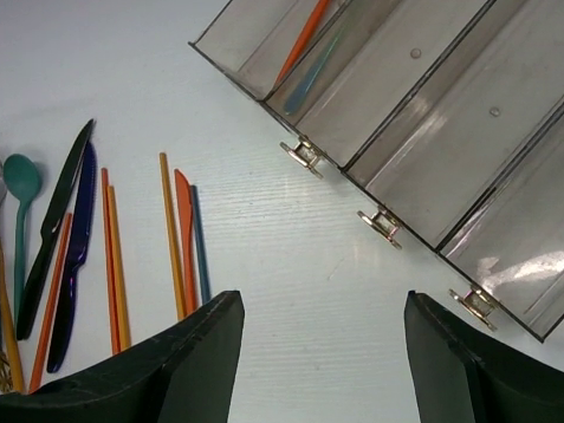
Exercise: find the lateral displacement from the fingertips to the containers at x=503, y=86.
Right by 13.3 centimetres

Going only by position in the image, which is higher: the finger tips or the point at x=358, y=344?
The finger tips

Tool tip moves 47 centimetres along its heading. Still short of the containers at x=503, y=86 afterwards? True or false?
False

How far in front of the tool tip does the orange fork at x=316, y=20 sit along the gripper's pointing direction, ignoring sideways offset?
30.6 centimetres

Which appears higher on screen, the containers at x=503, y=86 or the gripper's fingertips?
The containers at x=503, y=86

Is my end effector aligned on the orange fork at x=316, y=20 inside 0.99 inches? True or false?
False

